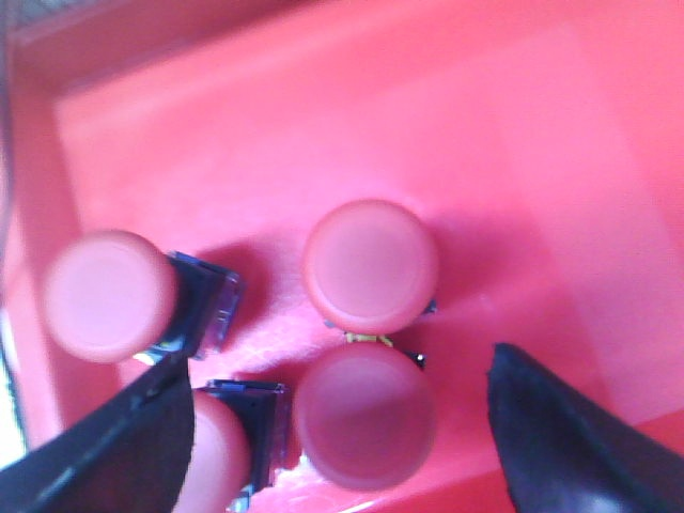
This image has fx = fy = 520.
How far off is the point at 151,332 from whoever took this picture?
14.9 centimetres
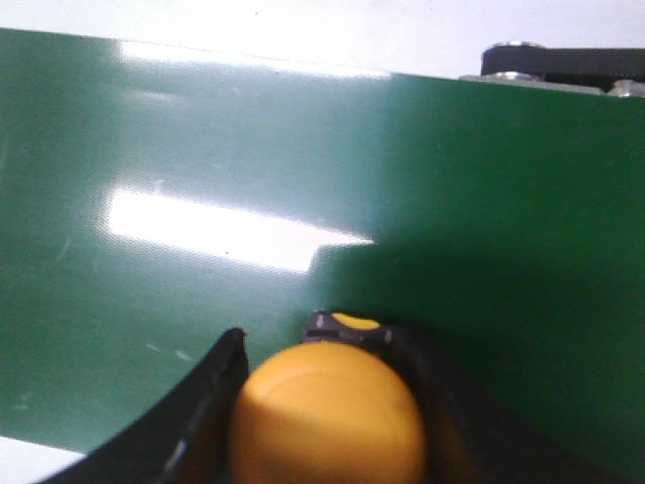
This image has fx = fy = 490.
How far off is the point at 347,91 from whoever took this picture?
17.5 centimetres
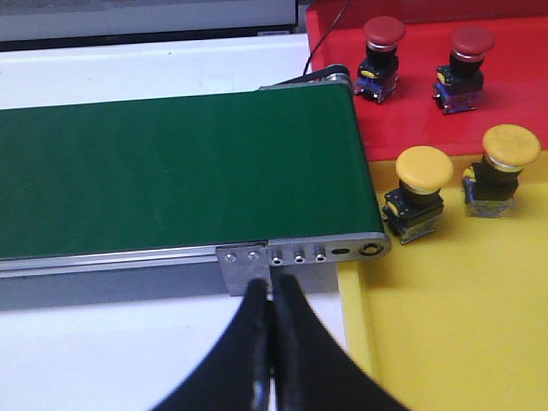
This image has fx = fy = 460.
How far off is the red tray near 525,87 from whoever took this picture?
46.6 centimetres
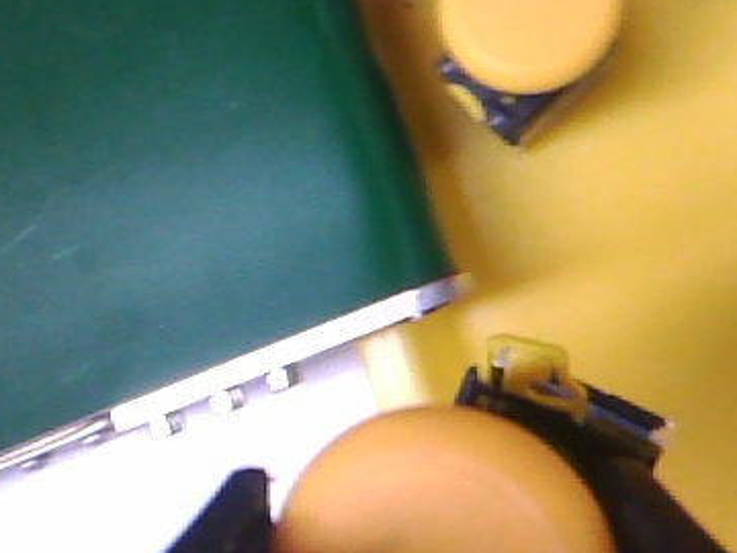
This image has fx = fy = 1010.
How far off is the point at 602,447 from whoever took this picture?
12.3 centimetres
